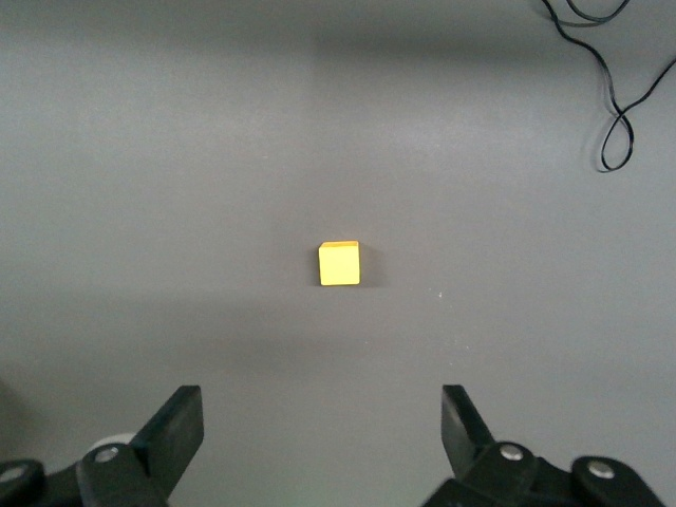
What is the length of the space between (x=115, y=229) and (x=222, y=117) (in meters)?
0.225

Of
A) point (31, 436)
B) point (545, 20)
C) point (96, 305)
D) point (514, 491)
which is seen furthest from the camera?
point (31, 436)

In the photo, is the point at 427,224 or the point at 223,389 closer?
the point at 427,224

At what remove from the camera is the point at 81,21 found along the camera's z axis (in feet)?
1.778

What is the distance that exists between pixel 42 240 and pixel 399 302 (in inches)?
20.86

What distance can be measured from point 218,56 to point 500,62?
0.371 meters

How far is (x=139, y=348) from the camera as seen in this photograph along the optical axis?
0.615 meters

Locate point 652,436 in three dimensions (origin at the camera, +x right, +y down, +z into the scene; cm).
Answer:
(46.1, 26.9, 60.0)

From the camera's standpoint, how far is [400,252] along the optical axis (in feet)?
1.879

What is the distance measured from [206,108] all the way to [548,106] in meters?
0.456

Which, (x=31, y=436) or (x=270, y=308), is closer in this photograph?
(x=270, y=308)

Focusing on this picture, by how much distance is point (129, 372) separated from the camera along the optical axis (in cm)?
62.2

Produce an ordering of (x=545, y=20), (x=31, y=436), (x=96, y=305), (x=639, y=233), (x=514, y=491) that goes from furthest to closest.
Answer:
1. (x=31, y=436)
2. (x=96, y=305)
3. (x=639, y=233)
4. (x=545, y=20)
5. (x=514, y=491)

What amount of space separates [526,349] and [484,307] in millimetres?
89

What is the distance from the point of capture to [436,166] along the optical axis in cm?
55.1

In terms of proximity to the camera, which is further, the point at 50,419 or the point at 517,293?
the point at 50,419

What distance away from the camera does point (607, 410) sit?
23.49 inches

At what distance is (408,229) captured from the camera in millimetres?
567

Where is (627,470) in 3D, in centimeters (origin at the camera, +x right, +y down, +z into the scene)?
(6.7, 5.1, 9.5)

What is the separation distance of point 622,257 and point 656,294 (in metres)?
0.073

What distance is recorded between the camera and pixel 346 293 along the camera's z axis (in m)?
0.586

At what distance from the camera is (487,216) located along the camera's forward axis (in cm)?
55.9

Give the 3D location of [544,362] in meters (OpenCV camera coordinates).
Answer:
(0.295, 0.156, 0.589)
